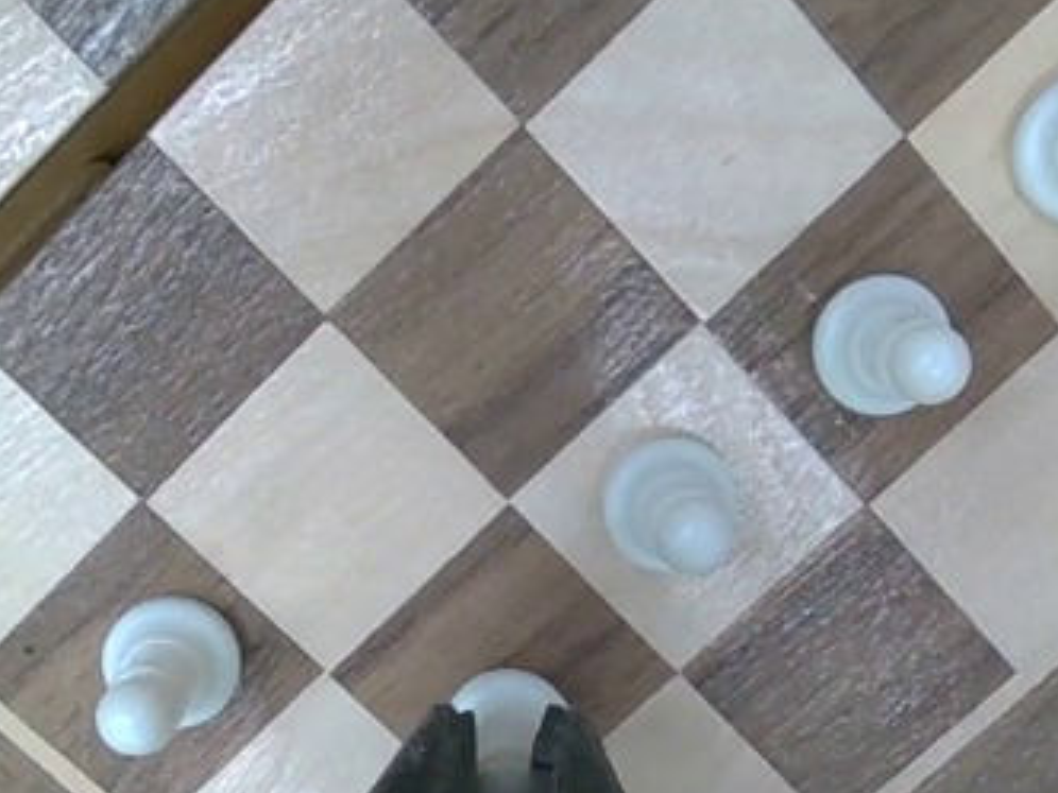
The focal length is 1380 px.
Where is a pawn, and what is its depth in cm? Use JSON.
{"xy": [170, 651], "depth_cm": 15.5}
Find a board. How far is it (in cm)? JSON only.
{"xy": [613, 103], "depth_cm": 15.0}
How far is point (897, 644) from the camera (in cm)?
16.9
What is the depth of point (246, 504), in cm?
16.0
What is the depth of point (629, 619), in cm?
16.6
